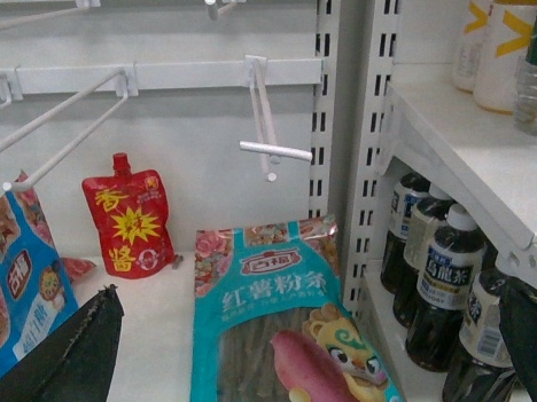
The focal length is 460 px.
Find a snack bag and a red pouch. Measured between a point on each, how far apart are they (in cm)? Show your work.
Snack bag: at (293, 391), depth ≈ 41.1 cm
Red pouch: at (130, 207), depth ≈ 58.3 cm
Offset across the image ≈ 25.6 cm
Depth offset = 58.3 - 41.1 = 17.2 cm
Straight-line distance = √(offset across the image² + depth offset²) = √(25.6² + 17.2²) = 30.8 cm
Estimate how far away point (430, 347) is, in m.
0.534
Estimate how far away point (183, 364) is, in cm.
49.3
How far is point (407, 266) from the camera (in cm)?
58.3
